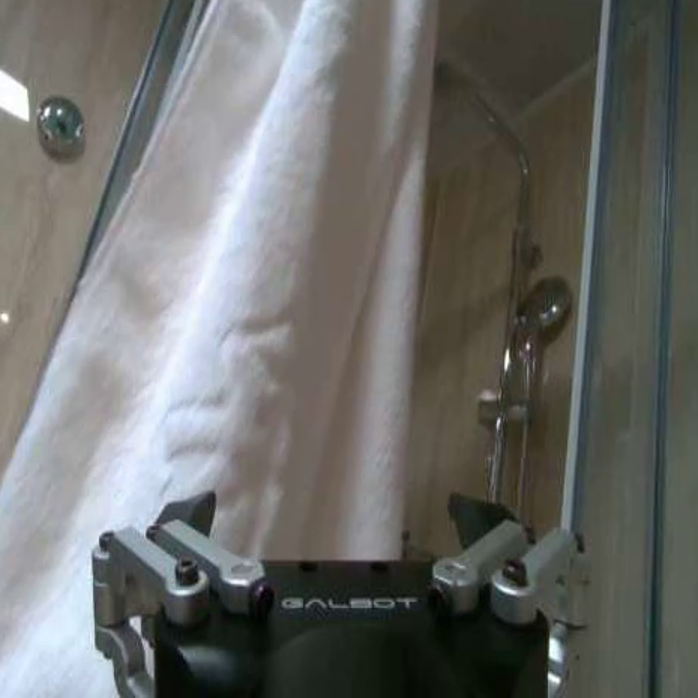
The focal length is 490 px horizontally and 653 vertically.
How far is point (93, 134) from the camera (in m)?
0.99
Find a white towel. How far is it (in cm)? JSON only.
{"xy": [234, 349], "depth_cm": 25.1}
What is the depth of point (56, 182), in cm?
94.2
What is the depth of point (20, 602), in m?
0.22
